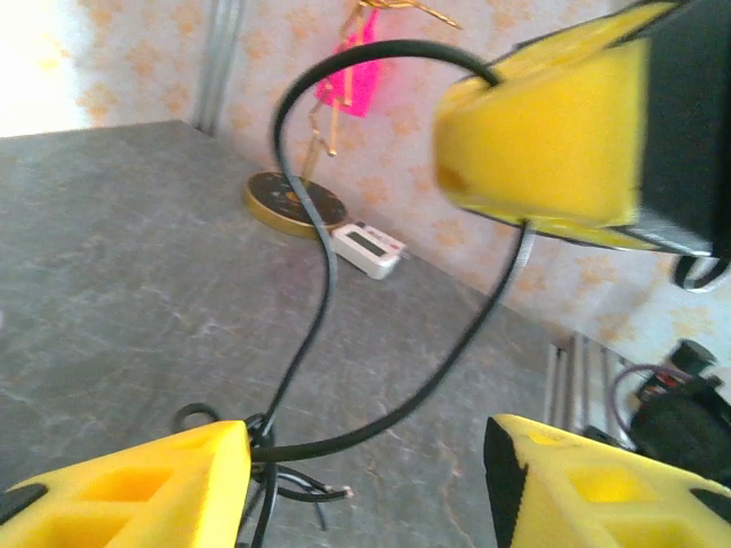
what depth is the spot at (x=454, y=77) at 24.8 inches
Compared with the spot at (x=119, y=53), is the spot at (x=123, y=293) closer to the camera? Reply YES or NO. YES
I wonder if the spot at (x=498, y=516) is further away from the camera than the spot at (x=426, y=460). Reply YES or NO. NO
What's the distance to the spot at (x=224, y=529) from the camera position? 3.2 inches
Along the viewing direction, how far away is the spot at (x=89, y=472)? 2.8 inches
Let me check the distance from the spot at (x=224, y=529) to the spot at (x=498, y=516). 2.0 inches
